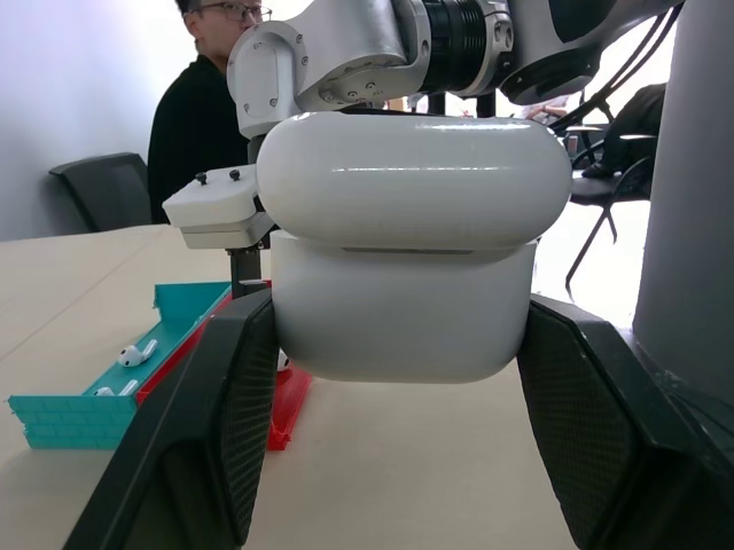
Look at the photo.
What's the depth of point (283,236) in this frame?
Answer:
9 cm
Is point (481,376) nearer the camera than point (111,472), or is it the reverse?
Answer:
Point (111,472)
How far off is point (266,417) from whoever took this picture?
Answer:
8 cm
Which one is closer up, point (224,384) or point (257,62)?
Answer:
Point (224,384)
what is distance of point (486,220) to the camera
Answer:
7 cm
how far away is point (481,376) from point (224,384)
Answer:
5 cm
